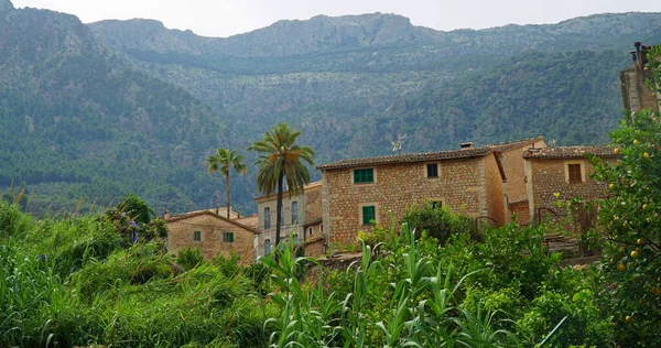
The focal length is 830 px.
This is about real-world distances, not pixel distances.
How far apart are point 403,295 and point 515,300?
2553 millimetres

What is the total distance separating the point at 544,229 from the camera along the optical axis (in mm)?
12219

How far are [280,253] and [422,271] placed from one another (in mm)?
1501

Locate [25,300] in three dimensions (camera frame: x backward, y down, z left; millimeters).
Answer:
(-10016, 1530, 3696)

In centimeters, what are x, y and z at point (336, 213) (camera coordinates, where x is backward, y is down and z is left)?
(-4100, 194, -30)

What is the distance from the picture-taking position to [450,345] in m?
7.46

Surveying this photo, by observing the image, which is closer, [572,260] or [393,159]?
[572,260]

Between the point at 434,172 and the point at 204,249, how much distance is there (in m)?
25.9

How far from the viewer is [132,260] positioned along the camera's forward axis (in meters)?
12.5

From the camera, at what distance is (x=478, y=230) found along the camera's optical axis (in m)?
32.3

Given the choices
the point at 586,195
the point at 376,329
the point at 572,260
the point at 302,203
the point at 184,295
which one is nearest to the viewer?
the point at 376,329

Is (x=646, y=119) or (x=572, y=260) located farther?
(x=572, y=260)

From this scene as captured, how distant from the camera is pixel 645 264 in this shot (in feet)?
31.0

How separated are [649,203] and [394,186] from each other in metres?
30.5

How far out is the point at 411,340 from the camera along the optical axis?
7.29 meters

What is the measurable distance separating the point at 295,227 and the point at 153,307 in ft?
156

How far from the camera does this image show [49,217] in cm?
1476

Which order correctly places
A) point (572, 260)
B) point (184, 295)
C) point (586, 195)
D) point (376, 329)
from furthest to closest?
point (586, 195) → point (572, 260) → point (184, 295) → point (376, 329)

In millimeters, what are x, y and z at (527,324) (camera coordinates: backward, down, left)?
(-8656, 1577, -2062)

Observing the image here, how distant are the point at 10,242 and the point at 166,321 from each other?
3.34m

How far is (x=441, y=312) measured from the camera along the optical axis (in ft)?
24.3

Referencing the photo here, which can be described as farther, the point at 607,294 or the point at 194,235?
the point at 194,235

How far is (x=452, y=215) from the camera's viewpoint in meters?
34.0
